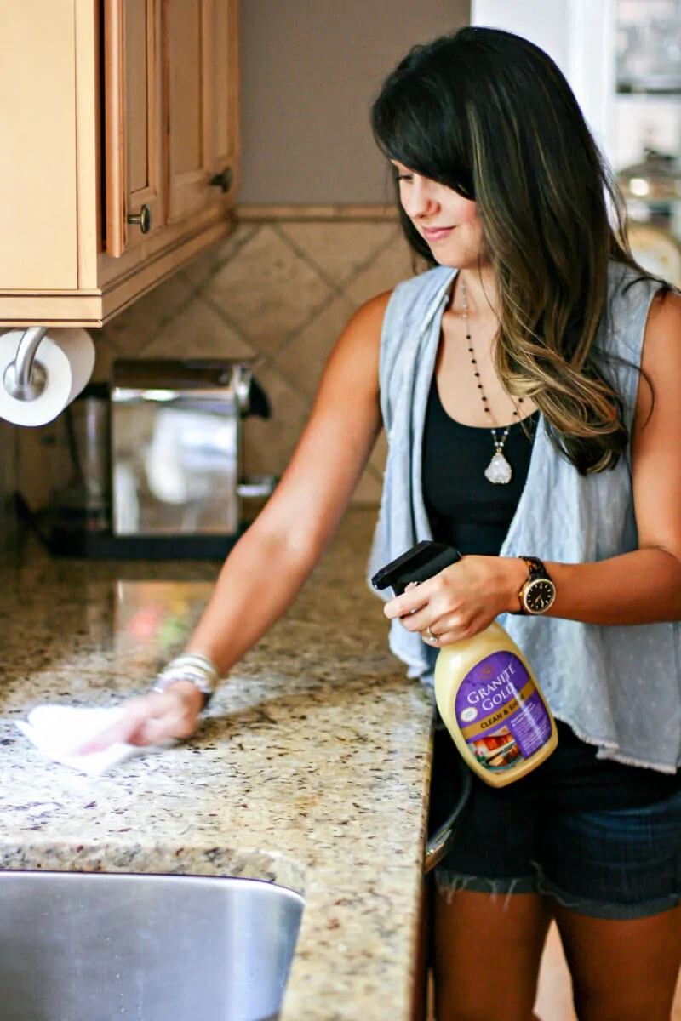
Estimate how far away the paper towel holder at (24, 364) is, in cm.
221.3
